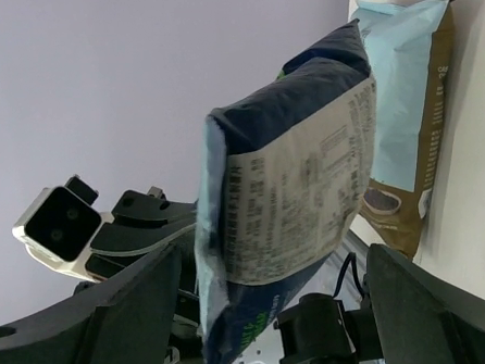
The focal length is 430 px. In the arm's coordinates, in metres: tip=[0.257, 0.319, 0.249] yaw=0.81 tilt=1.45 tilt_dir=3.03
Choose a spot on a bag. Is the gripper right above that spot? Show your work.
Bag: pixel (288, 155)
Going straight down, the gripper lands at: (272, 253)
Offset right in the picture: about 0.018 m
Offset up in the picture: about 0.032 m
Picture right, in the arm's axes = (cos(yaw), sin(yaw)) = (cos(0.81), sin(0.81)) = (0.689, 0.724)
Picture up, in the arm's axes = (-sin(yaw), cos(yaw)) = (-0.724, 0.689)
Move = offset right * picture right + offset up * picture up = 0.018 * (0.689, 0.724) + 0.032 * (-0.724, 0.689) = (-0.011, 0.035) m
Target = tip + move = (0.257, 0.319) + (-0.011, 0.035) = (0.246, 0.354) m
Length of the move = sqrt((-0.011)^2 + 0.035^2) = 0.037 m
Lined up (within 0.02 m)? 0.037 >= 0.02, so no
